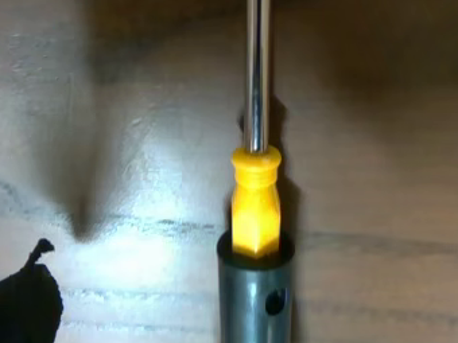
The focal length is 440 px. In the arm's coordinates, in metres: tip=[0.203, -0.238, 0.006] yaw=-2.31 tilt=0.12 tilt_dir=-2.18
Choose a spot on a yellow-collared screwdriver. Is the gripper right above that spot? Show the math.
Yellow-collared screwdriver: pixel (256, 191)
Spot straight below the gripper: (262, 294)
Gap right in the image: about -0.001 m
Gap up in the image: about 0.023 m
Image right, in the arm's axes = (cos(yaw), sin(yaw)) = (cos(-2.31), sin(-2.31)) = (-0.674, -0.739)
Image up, in the arm's axes = (-sin(yaw), cos(yaw)) = (0.739, -0.674)
Move = gap right * image right + gap up * image up = -0.001 * (-0.674, -0.739) + 0.023 * (0.739, -0.674) = (0.018, -0.015) m
Goal = tip + move = (0.203, -0.238) + (0.018, -0.015) = (0.221, -0.253) m
Distance to move = sqrt(0.018^2 + (-0.015)^2) = 0.023 m
Lined up (within 0.02 m)? 0.023 >= 0.02, so no
